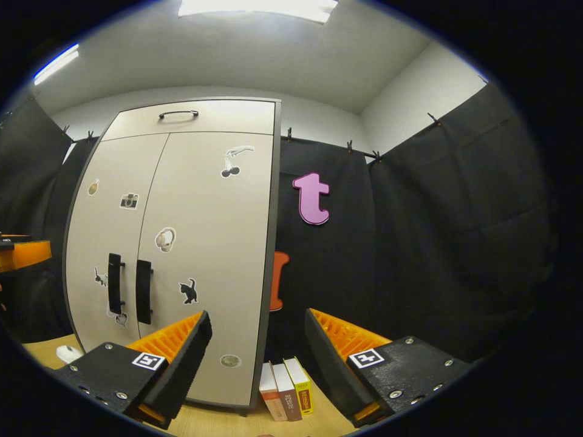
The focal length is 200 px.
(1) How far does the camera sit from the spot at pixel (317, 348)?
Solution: The camera is 10.6 cm from the spot at pixel (317, 348).
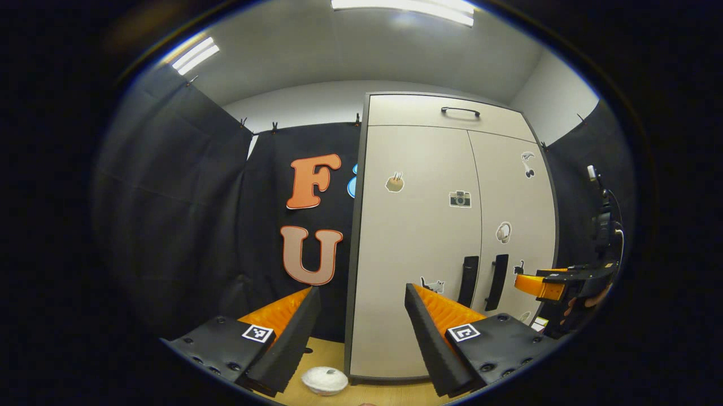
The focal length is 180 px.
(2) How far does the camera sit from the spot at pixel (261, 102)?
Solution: The camera is 171.8 cm from the spot at pixel (261, 102).
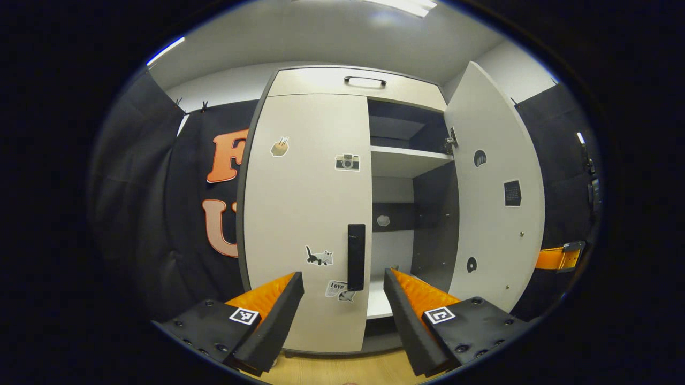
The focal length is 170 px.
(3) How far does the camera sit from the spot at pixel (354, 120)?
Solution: The camera is 35.4 cm from the spot at pixel (354, 120).
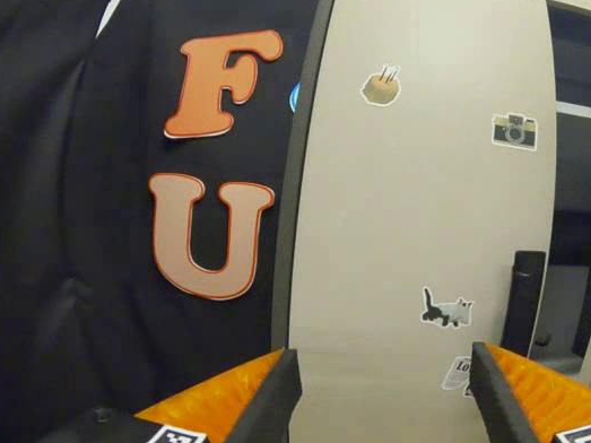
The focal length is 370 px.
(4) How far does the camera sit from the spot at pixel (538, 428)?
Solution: The camera is 7.1 cm from the spot at pixel (538, 428).
